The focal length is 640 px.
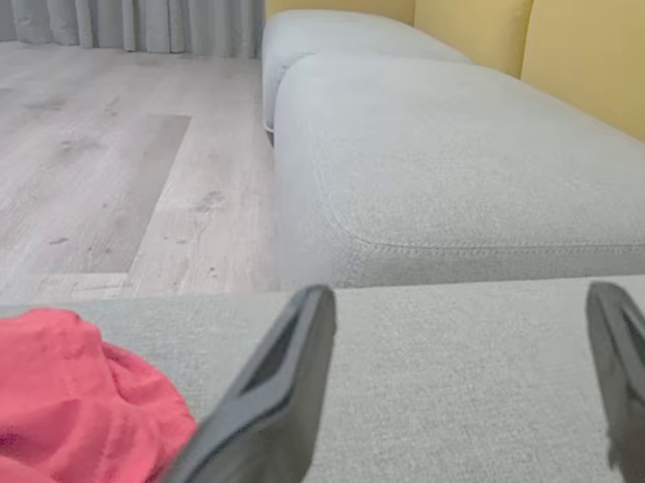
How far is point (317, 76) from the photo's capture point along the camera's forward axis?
4.133ft

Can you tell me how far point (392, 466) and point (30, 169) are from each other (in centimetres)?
165.5

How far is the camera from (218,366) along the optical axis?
0.317 meters

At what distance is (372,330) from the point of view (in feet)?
1.161

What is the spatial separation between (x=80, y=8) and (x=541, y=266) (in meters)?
3.302

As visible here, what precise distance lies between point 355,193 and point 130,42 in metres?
3.106

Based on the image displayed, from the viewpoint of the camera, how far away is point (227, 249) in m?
1.336

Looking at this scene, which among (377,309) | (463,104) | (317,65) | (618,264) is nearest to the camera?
(377,309)

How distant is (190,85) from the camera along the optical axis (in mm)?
2787

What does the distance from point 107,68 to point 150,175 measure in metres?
1.456

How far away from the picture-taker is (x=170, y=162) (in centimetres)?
182.9

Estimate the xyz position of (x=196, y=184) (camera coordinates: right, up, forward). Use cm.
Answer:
(-30.3, 14.1, 167.9)

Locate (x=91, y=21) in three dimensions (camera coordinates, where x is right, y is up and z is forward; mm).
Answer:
(-1105, 1079, 3413)

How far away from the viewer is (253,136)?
2.129 meters

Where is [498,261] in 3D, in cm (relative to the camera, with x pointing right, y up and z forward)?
(16.7, -1.9, 59.0)

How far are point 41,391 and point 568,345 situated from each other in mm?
247

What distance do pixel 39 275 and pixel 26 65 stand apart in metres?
2.017

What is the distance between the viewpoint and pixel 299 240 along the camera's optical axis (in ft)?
2.303

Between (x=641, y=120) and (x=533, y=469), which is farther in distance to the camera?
(x=641, y=120)

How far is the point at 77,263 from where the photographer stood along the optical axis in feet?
4.126

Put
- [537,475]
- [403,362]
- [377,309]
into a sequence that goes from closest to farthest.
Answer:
[537,475] < [403,362] < [377,309]

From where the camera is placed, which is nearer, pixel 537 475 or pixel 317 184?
pixel 537 475

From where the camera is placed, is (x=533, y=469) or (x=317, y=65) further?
(x=317, y=65)
